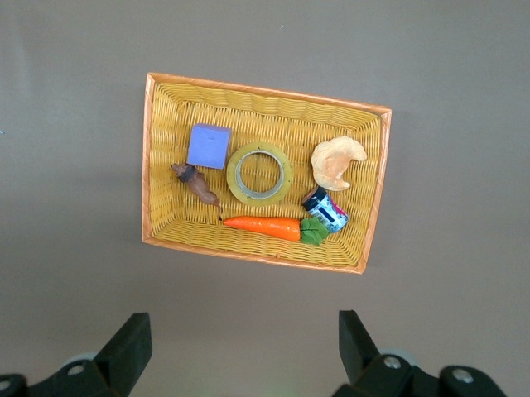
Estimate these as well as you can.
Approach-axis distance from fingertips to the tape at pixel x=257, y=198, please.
411 mm.
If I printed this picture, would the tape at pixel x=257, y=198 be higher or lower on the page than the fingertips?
Higher.
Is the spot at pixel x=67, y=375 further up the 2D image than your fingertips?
No.
